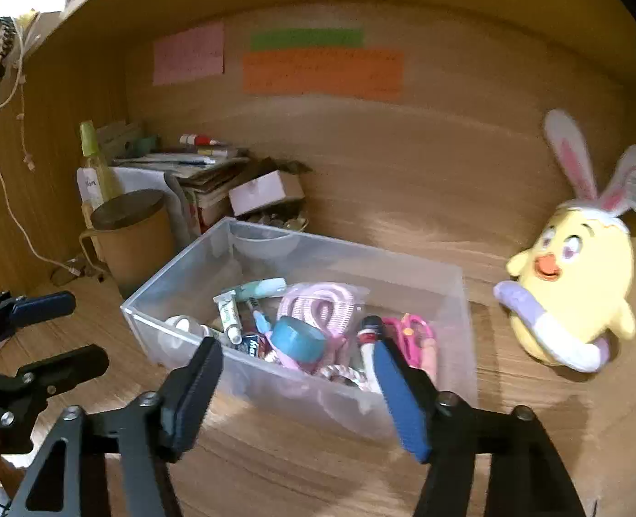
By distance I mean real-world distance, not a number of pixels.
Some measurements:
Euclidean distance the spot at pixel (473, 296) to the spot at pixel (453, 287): 0.115 m
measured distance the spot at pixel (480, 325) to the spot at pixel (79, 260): 0.595 m
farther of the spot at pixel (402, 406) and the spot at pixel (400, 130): The spot at pixel (400, 130)
